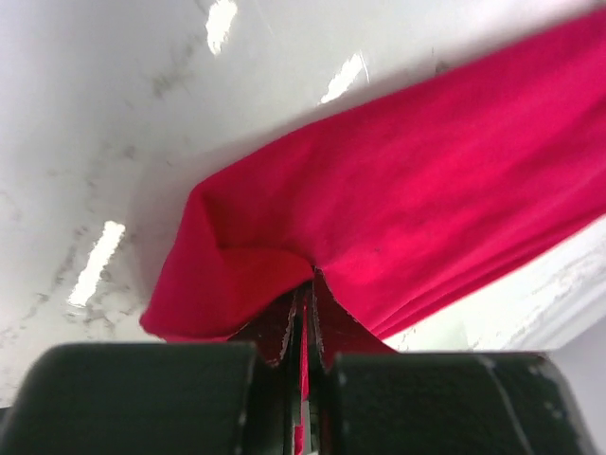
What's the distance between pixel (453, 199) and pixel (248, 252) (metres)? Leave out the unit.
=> 0.092
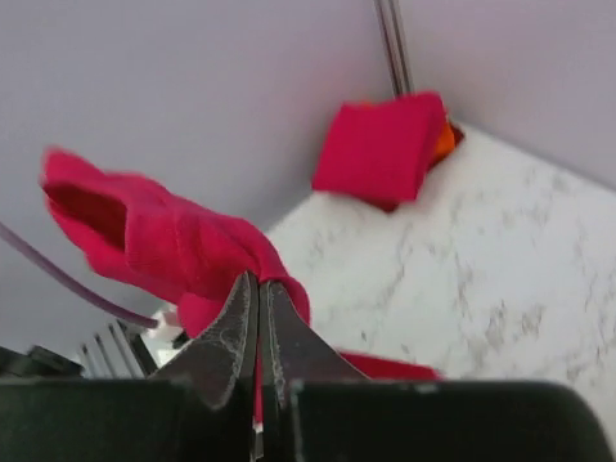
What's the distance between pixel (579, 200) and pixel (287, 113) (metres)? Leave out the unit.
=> 0.491
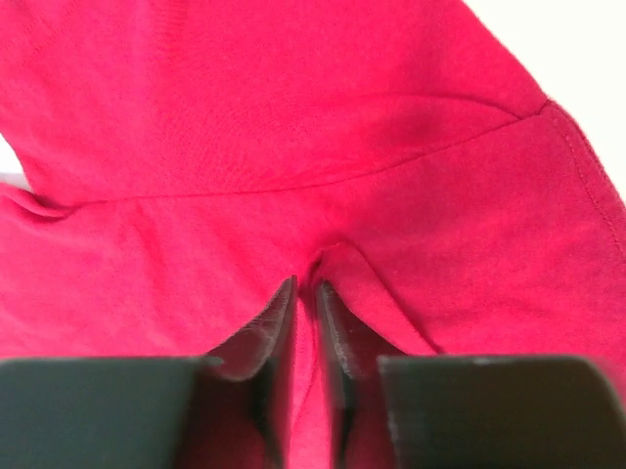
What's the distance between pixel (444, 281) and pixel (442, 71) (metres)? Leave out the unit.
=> 0.078
